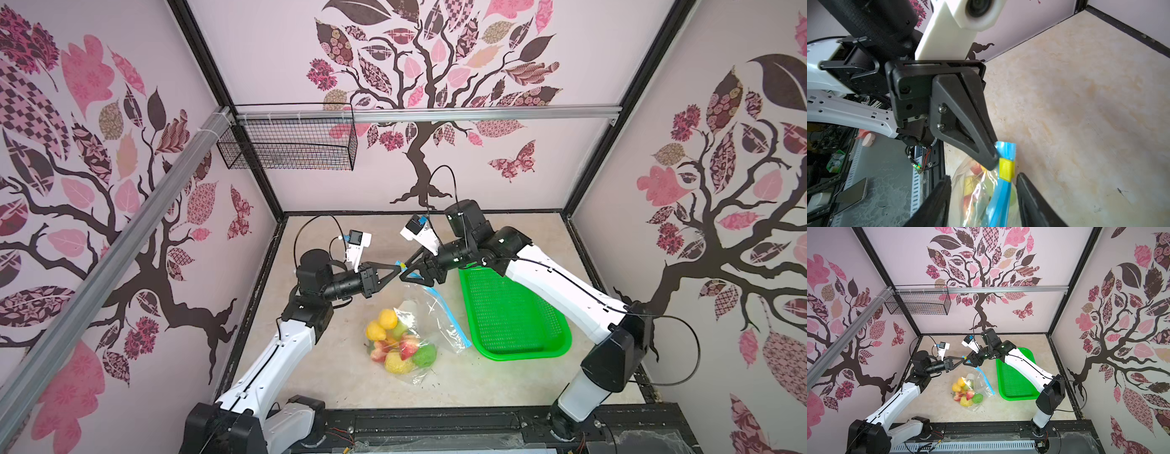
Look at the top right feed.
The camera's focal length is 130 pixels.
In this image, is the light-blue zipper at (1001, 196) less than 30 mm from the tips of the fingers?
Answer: Yes.
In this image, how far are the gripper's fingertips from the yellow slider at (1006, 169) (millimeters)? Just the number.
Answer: 21
